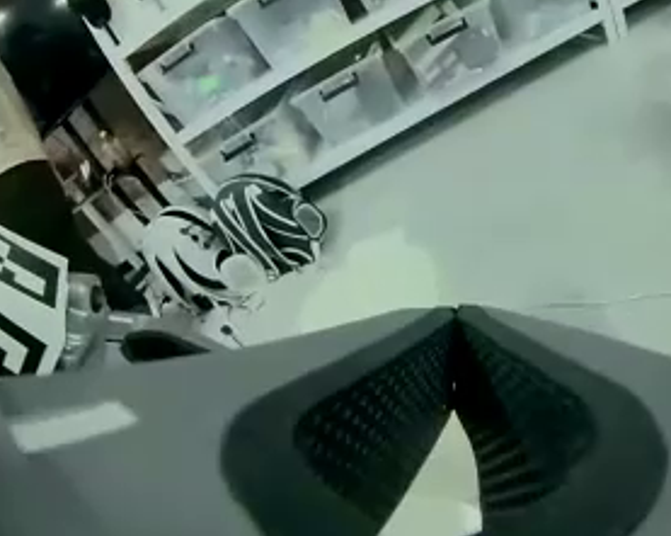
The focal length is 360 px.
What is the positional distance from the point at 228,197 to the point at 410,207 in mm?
647

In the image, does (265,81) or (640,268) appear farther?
(265,81)

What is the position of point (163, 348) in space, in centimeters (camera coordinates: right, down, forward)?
(-12.1, 5.9, 27.5)

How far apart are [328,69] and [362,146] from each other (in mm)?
362

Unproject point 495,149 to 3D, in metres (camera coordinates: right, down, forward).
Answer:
(0.574, -0.414, 1.205)

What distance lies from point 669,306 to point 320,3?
4.830 ft

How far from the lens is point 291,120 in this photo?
1.521 meters

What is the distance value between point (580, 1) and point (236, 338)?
193.7cm

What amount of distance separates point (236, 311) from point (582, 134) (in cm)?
142.3

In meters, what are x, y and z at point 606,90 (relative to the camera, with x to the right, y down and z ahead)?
(0.970, -0.594, 0.974)

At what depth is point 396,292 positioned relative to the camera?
42.96 inches

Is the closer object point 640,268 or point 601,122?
point 640,268

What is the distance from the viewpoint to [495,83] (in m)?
1.523

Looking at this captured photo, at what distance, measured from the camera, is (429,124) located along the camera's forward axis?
5.379ft

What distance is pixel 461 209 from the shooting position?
112.3 centimetres

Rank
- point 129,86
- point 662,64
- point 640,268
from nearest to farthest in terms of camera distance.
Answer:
point 640,268, point 662,64, point 129,86

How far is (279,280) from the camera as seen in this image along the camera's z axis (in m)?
1.517

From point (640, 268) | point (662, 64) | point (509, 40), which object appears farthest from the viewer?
point (509, 40)

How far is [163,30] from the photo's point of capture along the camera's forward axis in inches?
49.63

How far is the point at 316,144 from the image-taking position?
1642mm

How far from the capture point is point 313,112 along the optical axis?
1.425m

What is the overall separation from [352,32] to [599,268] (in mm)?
1193

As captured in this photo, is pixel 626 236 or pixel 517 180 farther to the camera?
pixel 517 180
